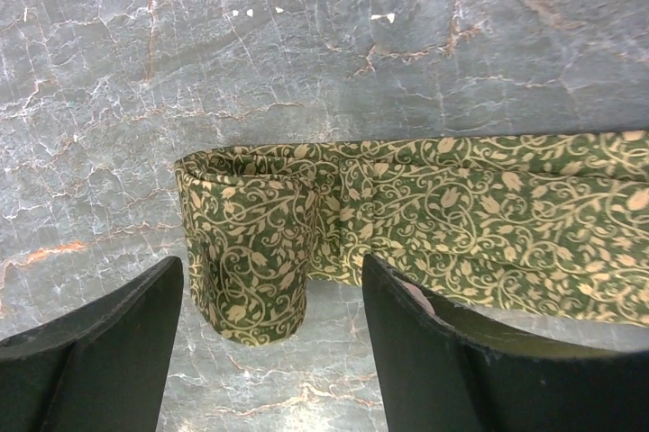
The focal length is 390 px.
Determine if the olive-green vine-patterned fabric necktie is positioned left of the end effector. Reply YES or NO.
NO.
find the forward offset of the olive-green vine-patterned fabric necktie from the fingertips along the gripper's pointing direction
I'd say 0.9 cm.
